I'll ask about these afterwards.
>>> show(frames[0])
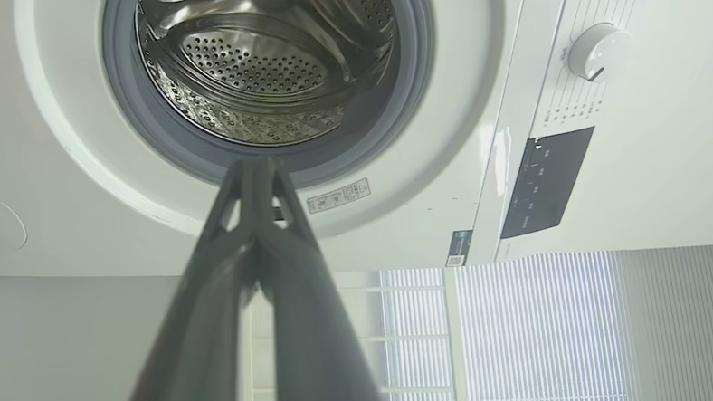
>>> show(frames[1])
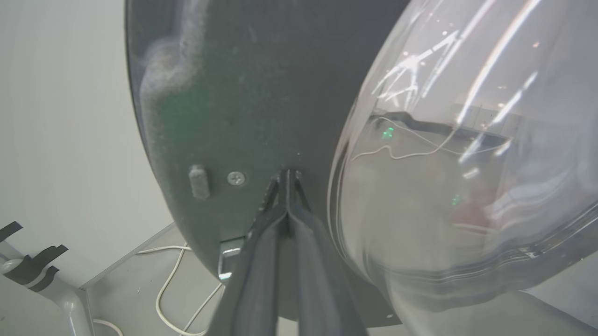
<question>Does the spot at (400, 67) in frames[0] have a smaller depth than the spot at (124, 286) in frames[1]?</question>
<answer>Yes</answer>
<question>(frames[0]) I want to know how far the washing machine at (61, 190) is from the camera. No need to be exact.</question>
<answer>50 cm</answer>
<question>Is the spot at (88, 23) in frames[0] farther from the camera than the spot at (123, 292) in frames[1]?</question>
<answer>No</answer>
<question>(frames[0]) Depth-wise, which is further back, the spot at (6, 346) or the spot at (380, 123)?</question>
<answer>The spot at (6, 346)</answer>
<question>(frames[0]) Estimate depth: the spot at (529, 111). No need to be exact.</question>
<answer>51 cm</answer>
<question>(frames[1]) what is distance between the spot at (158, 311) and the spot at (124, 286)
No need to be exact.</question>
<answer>16 cm</answer>
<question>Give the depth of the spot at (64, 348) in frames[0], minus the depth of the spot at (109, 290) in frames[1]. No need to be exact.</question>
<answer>24 cm</answer>
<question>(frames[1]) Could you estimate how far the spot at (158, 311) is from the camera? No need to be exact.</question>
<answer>56 cm</answer>
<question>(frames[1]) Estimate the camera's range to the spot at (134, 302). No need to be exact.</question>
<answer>59 cm</answer>
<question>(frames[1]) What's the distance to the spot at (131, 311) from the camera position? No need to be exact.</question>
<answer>57 cm</answer>
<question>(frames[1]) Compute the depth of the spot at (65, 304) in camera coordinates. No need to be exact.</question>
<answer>46 cm</answer>
